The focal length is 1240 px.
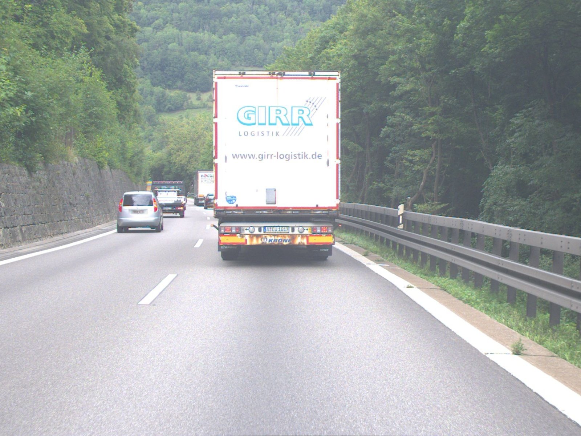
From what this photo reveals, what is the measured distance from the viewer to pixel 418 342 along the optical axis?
13.3 m

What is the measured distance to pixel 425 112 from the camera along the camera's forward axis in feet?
183

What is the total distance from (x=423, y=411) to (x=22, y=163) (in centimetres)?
2971

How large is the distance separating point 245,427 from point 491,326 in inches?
295

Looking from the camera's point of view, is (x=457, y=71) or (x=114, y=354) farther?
(x=457, y=71)

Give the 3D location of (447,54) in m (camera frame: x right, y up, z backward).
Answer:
(5.96, 6.18, -47.16)

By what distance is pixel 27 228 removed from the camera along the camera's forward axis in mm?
35128

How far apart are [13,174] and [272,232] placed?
42.2 ft

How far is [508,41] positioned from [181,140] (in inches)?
493

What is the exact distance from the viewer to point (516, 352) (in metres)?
12.6

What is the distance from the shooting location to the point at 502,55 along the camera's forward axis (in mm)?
36428

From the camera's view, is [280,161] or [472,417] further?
[280,161]

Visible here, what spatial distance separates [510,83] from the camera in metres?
39.2

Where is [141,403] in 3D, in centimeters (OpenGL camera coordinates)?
(-109, -135, -915)

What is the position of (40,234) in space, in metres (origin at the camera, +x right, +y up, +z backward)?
(-7.33, -0.47, -36.72)

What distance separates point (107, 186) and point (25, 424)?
51076mm

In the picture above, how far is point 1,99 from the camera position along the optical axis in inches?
1251

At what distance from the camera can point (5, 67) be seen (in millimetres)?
35311

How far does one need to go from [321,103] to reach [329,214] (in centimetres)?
215

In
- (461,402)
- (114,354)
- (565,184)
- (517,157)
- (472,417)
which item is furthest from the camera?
(517,157)

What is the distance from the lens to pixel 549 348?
42.9 feet

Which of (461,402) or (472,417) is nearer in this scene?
(472,417)

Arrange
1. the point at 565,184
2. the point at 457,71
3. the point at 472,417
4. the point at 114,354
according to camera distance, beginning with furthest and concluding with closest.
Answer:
the point at 457,71 > the point at 565,184 > the point at 114,354 > the point at 472,417
